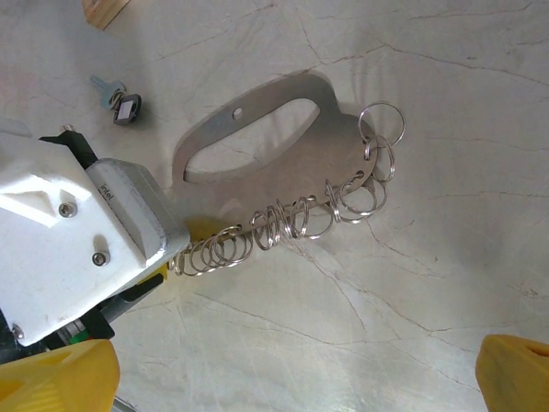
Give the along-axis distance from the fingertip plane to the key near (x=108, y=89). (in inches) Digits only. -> 9.6
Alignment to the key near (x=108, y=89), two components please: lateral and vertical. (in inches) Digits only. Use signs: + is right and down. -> (-5.9, -1.6)
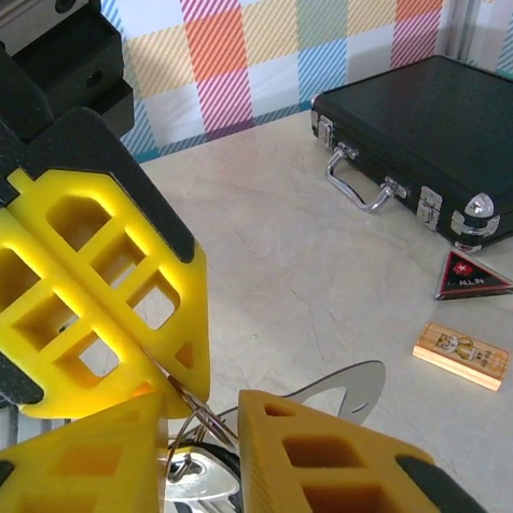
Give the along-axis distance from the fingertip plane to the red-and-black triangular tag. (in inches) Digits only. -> 10.4
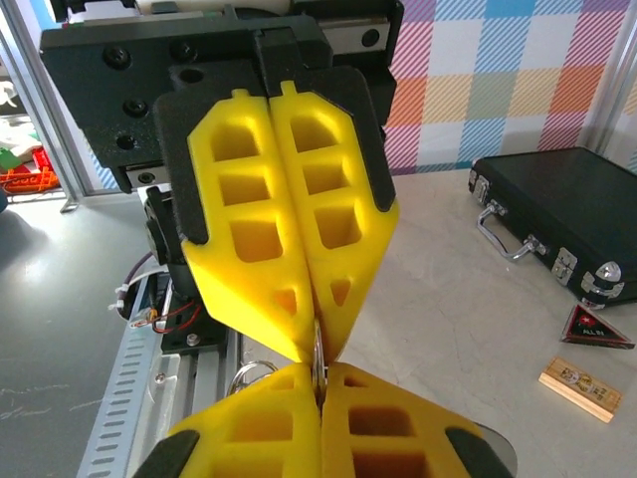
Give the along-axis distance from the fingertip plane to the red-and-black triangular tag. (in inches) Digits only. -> 10.4
